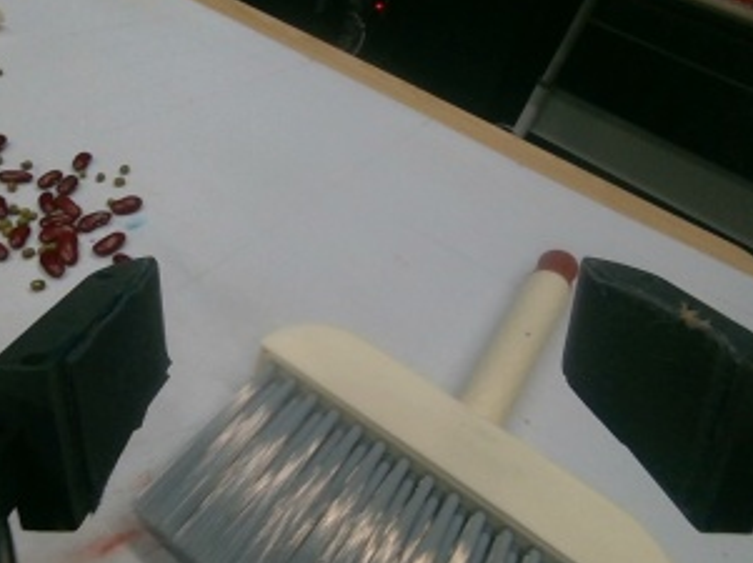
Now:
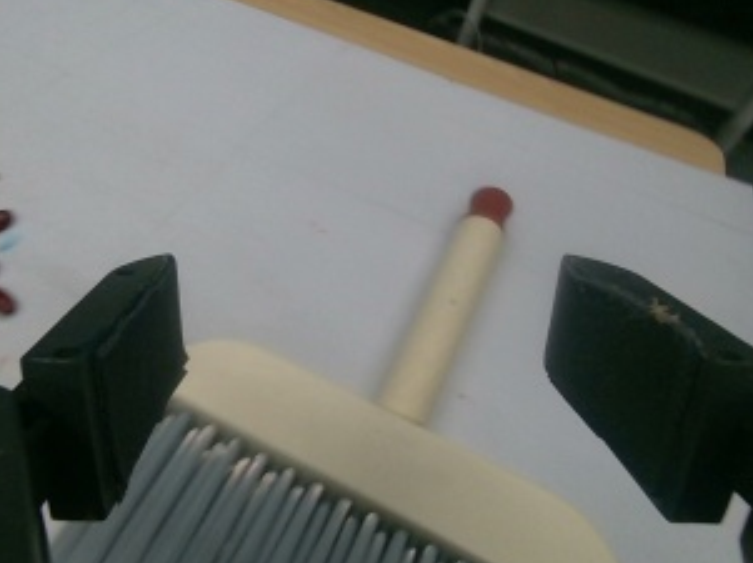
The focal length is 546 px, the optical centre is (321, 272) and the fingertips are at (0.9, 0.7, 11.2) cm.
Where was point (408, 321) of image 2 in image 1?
[480, 350]
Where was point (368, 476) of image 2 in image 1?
[452, 459]
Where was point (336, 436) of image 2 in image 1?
[424, 421]
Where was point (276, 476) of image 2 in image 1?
[367, 449]
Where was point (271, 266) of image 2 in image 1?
[359, 283]
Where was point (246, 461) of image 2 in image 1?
[341, 432]
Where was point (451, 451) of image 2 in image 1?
[524, 450]
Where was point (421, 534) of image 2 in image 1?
[497, 518]
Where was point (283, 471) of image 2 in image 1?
[375, 445]
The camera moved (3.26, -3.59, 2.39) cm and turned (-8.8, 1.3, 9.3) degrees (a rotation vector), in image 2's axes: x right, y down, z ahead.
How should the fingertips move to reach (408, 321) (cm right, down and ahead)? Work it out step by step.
Match in image 1: (480, 350)
Lens distortion: small
With the camera's turn undone = (480, 350) rotated by (8.8, -1.3, -9.3) degrees = (469, 240)
Shift in y = 240 - 321 = -81 px
Pixels from centre = 240 - 272 = -32 px
Depth = (focal length * move down - pixels from centre * move ahead) / shift = (546 * (-3.59) - (-32) * 2.39) / (-81) = (-1960.14 - (-76.48)) / (-81) = -1883.66 / (-81) = 23.3 cm
Right of the camera = (x - centre x) * depth / focal length = (408 - 321) * 23.3 / 546 = 3.7 cm
Down from the camera = (y - centre y) * depth / focal length = (321 - 272) * 23.3 / 546 = 2.1 cm
Offset = (right, down, depth) - fingertips = (3.7, 2.1, 23.3) - (0.9, 0.7, 11.2) = (2.8, 1.4, 12.1) cm
Would closing now pinch that exact spot? no
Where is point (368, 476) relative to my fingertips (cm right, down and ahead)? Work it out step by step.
Match in image 1: (452, 459)
Lens distortion: small
With the camera's turn undone = (452, 459) rotated by (8.8, -1.3, -9.3) degrees = (455, 348)
Shift in y = 348 - 476 = -128 px
Pixels from centre = 348 - 272 = 76 px
Depth = (focal length * move down - pixels from centre * move ahead) / shift = (546 * (-3.59) - 76 * 2.39) / (-128) = (-1960.14 - 181.64) / (-128) = -2141.78 / (-128) = 16.7 cm
Right of the camera = (x - centre x) * depth / focal length = (368 - 321) * 16.7 / 546 = 1.4 cm
Down from the camera = (y - centre y) * depth / focal length = (476 - 272) * 16.7 / 546 = 6.2 cm
Offset = (right, down, depth) - fingertips = (1.4, 6.2, 16.7) - (0.9, 0.7, 11.2) = (0.5, 5.5, 5.5) cm
Would closing now pinch that exact spot? no
